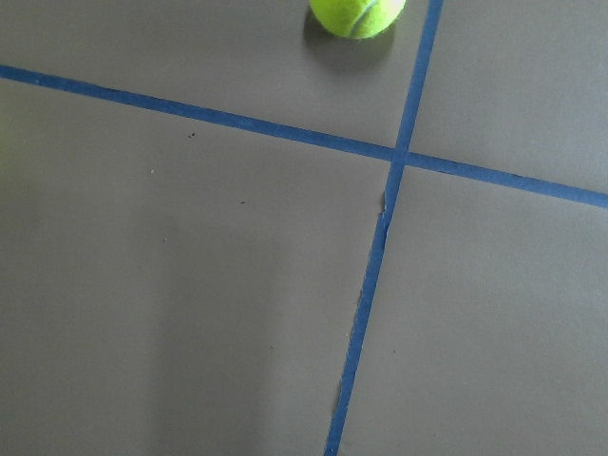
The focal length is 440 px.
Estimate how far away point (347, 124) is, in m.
0.334
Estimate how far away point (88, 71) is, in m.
0.341
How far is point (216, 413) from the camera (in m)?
0.347
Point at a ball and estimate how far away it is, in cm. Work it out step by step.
Position in the image: (357, 19)
Endpoints: (317, 19), (394, 19)
Span in pixels = 394 - 317 = 77 px
Physical span: about 5.2 cm
Distance from the camera = focal length * physical span / span in pixels = 440 * 5.2 / 77 = 29.7 cm
